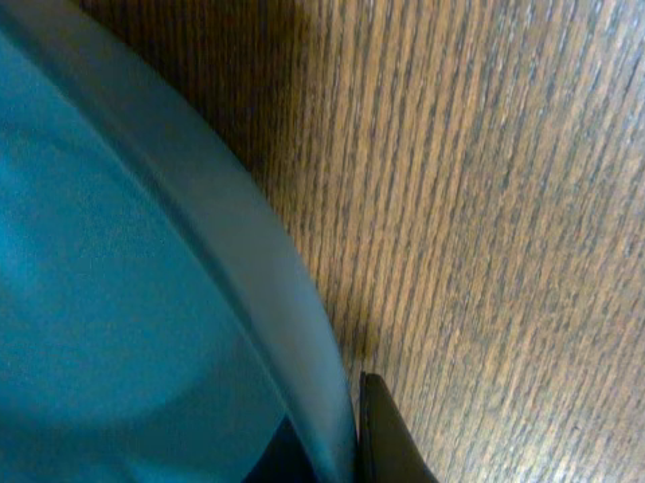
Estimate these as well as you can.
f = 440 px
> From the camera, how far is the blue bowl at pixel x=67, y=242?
11.1 centimeters.
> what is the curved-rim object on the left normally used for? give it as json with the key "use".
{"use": "holding food"}
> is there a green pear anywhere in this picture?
no, there isn't
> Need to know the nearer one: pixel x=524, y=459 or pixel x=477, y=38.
Pixel x=477, y=38.
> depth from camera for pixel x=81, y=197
10.2 centimeters.
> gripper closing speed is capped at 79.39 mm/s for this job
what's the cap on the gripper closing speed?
79.39 mm/s
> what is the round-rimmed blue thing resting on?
a brown wood-grain surface
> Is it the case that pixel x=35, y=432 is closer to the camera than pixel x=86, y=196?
No.
